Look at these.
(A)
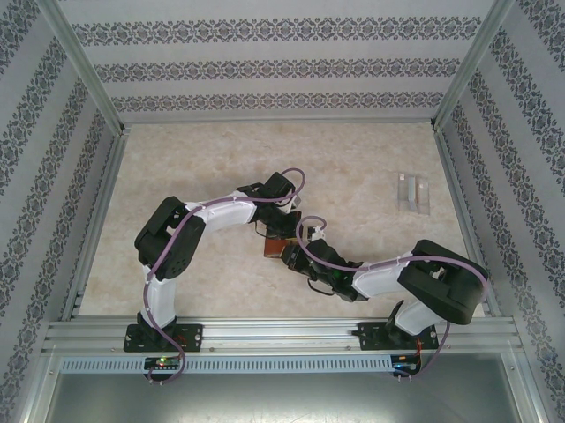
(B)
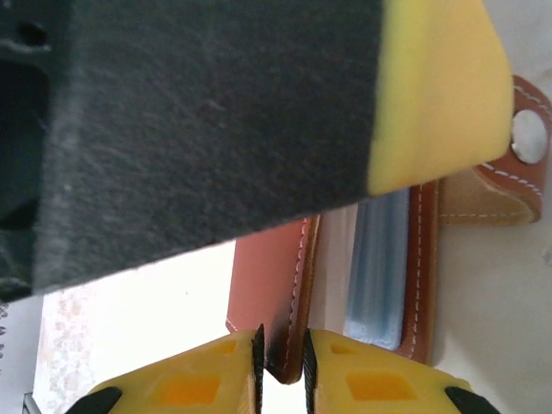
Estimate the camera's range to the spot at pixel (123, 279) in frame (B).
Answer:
29.4 centimeters
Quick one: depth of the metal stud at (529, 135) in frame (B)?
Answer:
6.4 centimeters
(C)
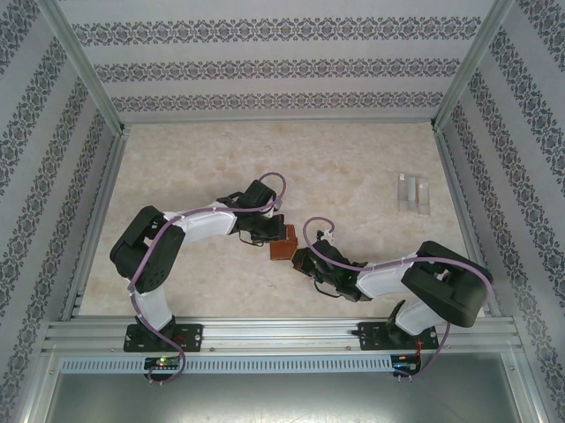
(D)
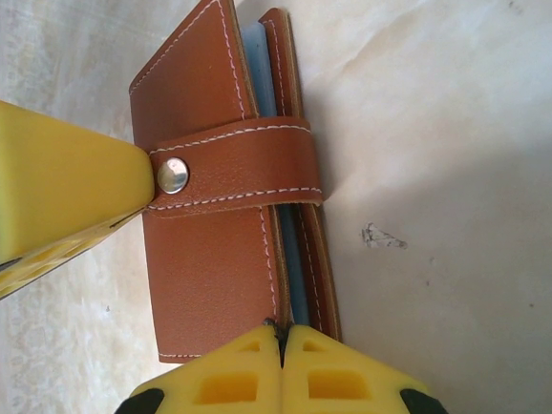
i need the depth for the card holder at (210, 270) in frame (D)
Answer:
11.2 centimeters
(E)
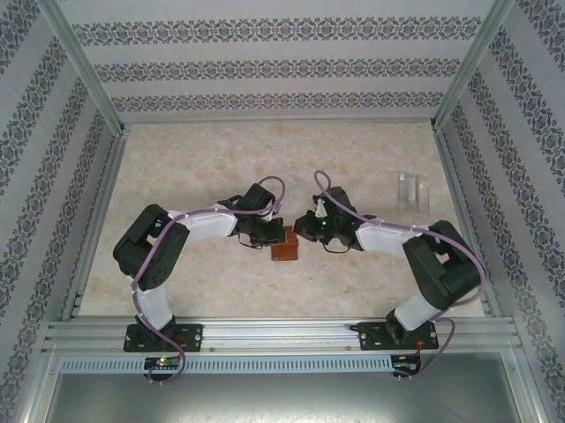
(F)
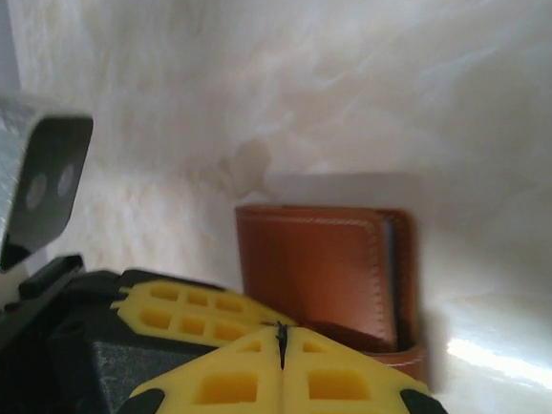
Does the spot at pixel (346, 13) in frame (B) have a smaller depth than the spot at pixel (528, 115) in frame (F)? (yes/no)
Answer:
yes
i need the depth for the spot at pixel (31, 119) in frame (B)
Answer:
4.3 centimeters
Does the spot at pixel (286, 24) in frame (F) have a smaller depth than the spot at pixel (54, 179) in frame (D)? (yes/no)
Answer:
no
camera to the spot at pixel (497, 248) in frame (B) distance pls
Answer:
9.2 centimeters
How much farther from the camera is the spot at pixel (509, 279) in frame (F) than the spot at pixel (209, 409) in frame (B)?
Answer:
3.9 centimeters
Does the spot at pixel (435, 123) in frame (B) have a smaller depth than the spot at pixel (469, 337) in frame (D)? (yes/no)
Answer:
yes
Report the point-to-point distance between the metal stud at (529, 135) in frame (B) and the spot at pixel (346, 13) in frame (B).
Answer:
4.6 centimeters
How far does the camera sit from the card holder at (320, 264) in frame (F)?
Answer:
12.6 centimeters
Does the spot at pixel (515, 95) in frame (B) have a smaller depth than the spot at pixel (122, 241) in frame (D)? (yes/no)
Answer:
yes
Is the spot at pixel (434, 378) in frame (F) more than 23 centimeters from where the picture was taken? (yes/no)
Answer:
no
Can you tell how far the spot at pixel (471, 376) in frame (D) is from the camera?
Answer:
7.3 centimeters
